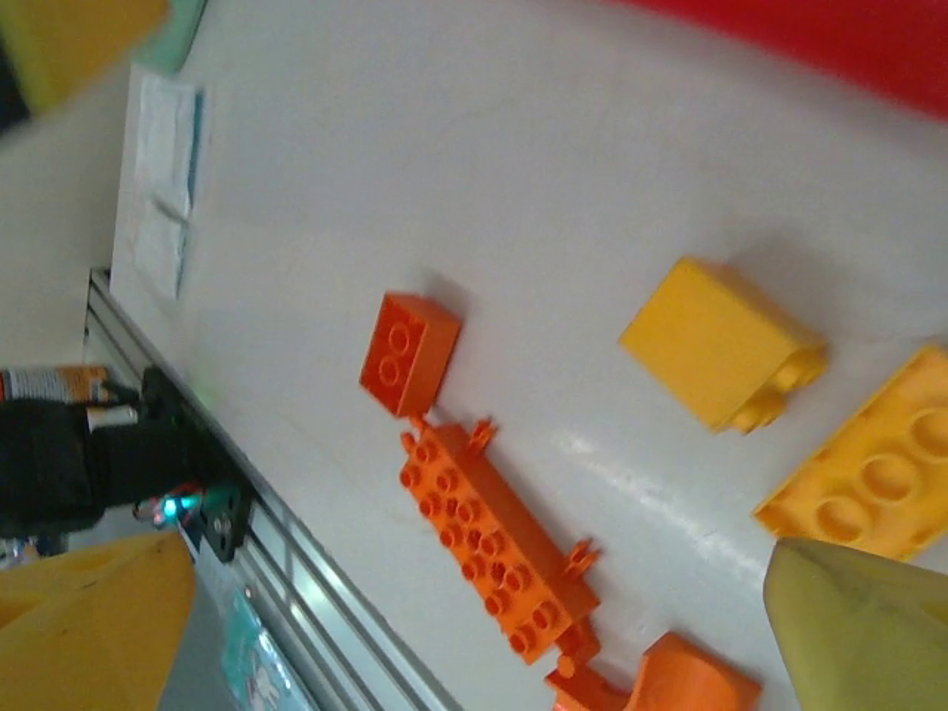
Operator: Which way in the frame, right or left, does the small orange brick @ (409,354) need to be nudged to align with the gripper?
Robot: right
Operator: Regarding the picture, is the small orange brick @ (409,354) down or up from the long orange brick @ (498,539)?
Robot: up
